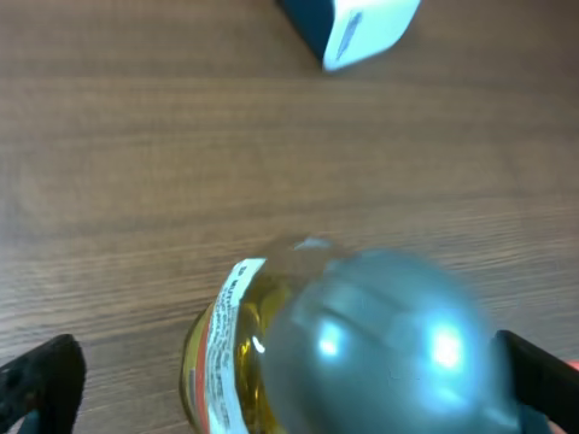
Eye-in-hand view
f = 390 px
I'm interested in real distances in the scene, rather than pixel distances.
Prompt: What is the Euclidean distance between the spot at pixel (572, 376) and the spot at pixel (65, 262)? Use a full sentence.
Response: The spot at pixel (572, 376) and the spot at pixel (65, 262) are 0.206 m apart.

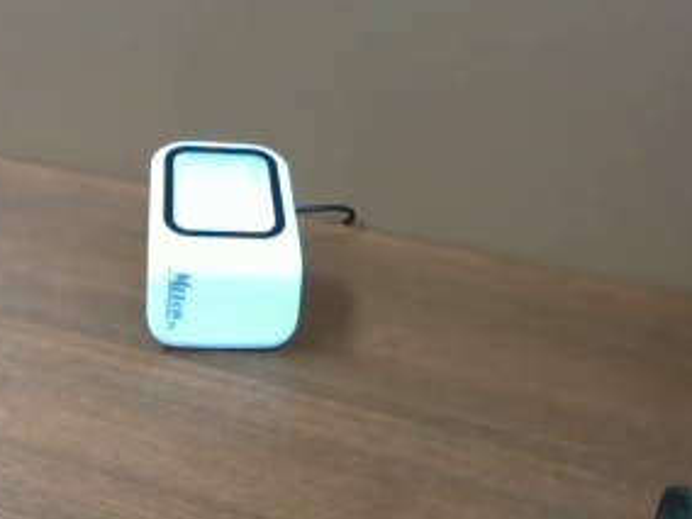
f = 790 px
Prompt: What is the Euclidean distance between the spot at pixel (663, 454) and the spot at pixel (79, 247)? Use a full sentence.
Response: The spot at pixel (663, 454) and the spot at pixel (79, 247) are 0.396 m apart.

